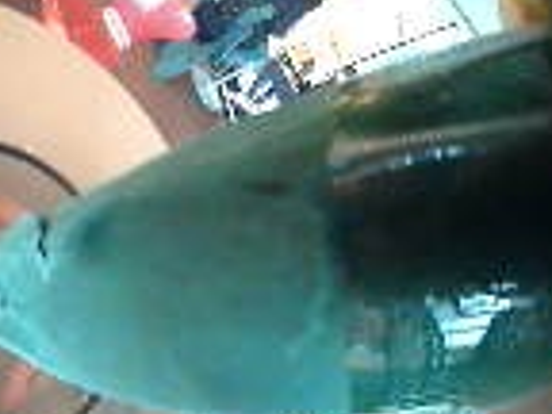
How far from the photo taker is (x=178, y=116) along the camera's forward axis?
7.502ft

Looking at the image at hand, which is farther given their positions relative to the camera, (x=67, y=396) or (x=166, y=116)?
(x=166, y=116)

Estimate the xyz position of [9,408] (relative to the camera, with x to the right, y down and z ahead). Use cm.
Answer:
(-26.1, 23.3, 18.1)

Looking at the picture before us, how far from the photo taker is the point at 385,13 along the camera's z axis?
405.2 cm

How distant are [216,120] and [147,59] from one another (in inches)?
45.85

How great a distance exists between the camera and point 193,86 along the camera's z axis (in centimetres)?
281.6

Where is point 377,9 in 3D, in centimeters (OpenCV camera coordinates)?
(188.2, -315.8, 417.2)

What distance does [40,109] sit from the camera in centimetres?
30.9

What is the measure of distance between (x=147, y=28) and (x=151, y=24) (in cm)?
2.9

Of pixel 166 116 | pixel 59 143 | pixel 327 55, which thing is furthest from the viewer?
pixel 327 55

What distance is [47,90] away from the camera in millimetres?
327

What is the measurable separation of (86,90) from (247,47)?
2.415m

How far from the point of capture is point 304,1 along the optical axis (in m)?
2.202

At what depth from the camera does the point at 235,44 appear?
2231 millimetres

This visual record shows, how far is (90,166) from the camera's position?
0.386 metres

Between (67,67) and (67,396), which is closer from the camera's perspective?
(67,396)

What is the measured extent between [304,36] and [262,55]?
8.560 feet

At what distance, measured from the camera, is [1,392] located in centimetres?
17.9

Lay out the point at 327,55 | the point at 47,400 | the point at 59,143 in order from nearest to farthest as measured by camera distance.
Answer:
the point at 47,400 < the point at 59,143 < the point at 327,55

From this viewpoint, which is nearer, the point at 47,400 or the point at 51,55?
the point at 47,400

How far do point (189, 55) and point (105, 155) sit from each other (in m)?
2.110

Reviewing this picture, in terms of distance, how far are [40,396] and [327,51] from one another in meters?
5.337

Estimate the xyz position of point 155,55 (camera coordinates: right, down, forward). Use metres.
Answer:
(-1.019, -1.374, 2.197)
